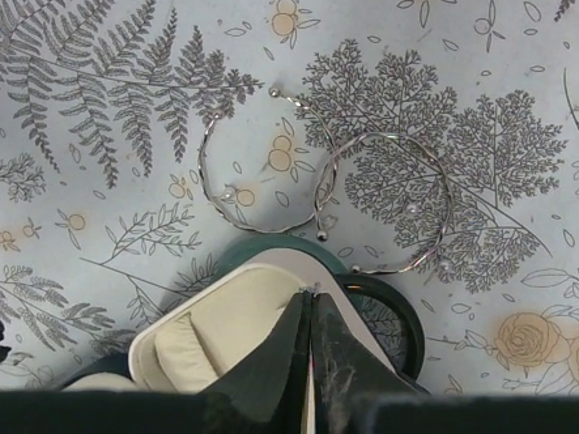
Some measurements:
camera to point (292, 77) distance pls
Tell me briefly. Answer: The estimated depth of point (292, 77) from the camera is 9.1 inches.
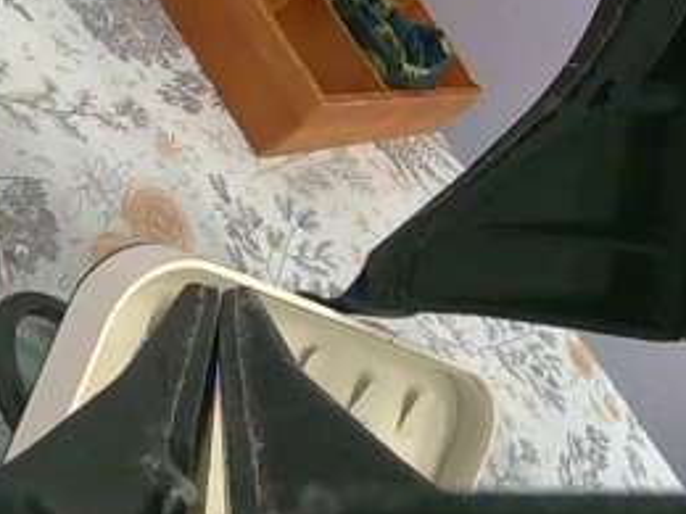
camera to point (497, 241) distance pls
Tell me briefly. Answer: The estimated depth of point (497, 241) from the camera is 10.9 inches.
